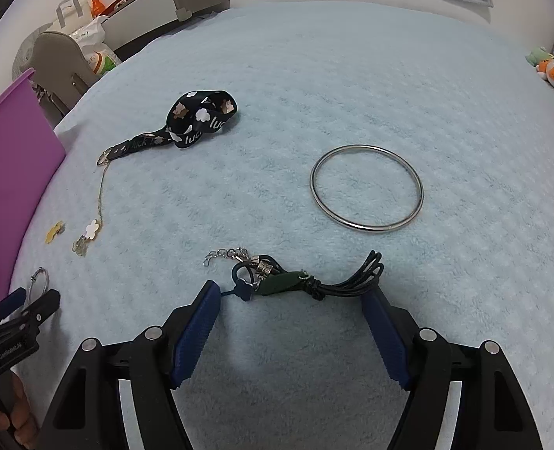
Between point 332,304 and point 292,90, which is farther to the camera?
point 292,90

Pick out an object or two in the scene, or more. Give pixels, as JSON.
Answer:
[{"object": "grey cabinet", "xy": [172, 2]}, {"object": "orange bottle", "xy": [96, 5]}, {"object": "white bag", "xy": [91, 41]}]

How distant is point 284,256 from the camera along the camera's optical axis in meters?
0.12

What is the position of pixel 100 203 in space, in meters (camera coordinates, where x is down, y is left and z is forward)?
(-0.020, 0.166, 0.180)

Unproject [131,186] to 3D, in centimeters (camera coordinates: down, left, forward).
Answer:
(-3.4, 12.8, 18.0)

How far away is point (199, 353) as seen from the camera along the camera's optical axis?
0.08m

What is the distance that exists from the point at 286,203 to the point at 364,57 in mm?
261

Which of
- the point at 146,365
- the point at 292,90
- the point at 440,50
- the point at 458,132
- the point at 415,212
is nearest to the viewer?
the point at 146,365

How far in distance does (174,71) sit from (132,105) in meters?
0.10

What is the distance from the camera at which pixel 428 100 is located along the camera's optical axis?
18.5cm

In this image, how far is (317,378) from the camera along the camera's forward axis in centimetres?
9.2

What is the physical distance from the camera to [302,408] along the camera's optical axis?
0.279ft

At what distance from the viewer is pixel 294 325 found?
0.11 m

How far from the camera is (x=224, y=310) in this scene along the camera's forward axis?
0.12 meters

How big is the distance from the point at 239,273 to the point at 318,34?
42.6cm

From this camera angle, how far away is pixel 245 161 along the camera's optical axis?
167 millimetres

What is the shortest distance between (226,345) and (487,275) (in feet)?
0.49
